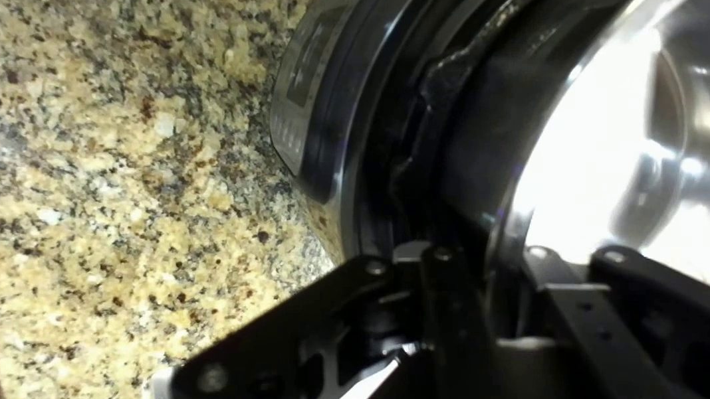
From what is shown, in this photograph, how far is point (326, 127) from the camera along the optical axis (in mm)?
180

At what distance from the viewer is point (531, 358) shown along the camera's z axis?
0.091m

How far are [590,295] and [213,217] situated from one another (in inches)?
11.46

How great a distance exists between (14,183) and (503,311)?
0.311 metres

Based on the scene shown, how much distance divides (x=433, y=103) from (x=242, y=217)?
23.4cm

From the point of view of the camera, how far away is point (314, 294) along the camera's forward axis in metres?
0.111

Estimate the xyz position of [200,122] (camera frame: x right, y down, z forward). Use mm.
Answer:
(-104, -52, 330)

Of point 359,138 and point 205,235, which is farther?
point 205,235

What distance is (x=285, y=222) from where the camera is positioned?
36.9 cm

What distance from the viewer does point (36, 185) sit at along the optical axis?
312mm

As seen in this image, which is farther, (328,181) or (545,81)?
(328,181)

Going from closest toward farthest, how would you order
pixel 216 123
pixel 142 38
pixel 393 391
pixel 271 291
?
pixel 393 391 → pixel 142 38 → pixel 216 123 → pixel 271 291

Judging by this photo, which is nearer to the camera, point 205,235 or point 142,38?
point 142,38

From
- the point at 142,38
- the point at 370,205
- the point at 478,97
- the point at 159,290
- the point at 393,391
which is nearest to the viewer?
the point at 393,391

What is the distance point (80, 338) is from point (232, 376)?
31.9 cm

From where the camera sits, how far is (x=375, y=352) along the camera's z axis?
12.3 cm

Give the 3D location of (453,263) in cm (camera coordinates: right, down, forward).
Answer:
(2.5, 1.6, 12.3)

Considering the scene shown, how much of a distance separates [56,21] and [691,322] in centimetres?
33.7

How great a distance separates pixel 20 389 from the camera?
34.6 cm

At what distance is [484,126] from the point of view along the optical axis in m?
0.143

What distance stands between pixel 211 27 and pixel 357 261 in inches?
9.78

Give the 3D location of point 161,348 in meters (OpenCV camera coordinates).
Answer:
(-0.144, 0.111, 0.369)

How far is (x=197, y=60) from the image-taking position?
318mm
